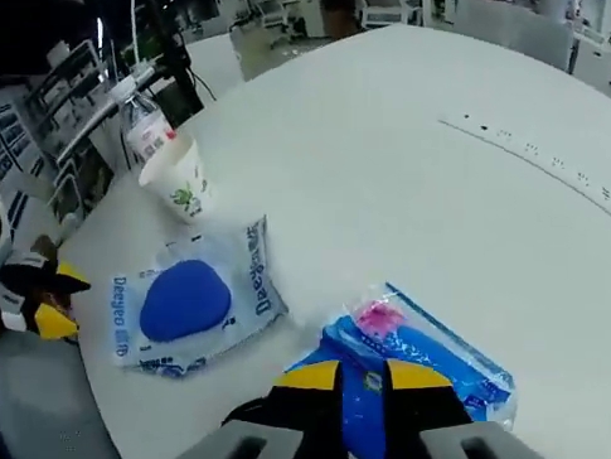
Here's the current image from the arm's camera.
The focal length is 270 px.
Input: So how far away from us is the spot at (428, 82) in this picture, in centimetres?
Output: That's 38.0 cm.
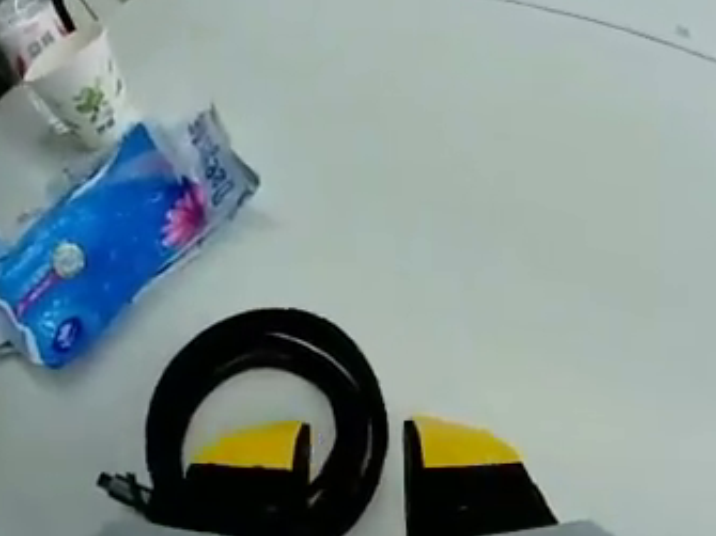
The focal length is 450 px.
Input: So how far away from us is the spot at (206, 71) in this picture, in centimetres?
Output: That's 33.8 cm.
